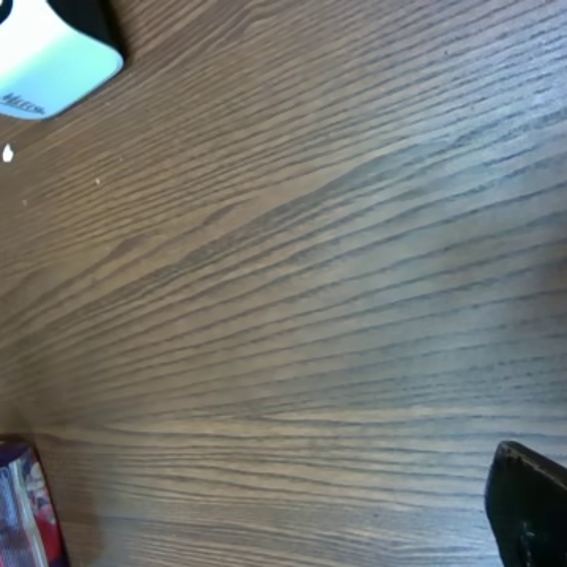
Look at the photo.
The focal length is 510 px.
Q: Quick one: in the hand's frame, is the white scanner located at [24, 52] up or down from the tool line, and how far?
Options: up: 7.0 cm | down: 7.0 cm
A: up: 7.0 cm
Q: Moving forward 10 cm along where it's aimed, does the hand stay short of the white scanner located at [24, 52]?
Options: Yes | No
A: Yes
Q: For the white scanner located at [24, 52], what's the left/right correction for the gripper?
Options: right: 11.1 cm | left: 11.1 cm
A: left: 11.1 cm
